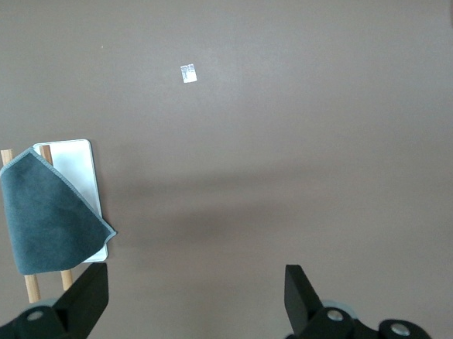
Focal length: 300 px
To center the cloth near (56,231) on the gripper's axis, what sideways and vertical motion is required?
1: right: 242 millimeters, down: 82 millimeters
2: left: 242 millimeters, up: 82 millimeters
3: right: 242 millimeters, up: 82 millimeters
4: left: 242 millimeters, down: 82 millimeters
4: left: 242 millimeters, down: 82 millimeters

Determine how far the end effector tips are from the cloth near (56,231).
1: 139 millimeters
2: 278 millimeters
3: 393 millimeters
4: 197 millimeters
3: 393 millimeters

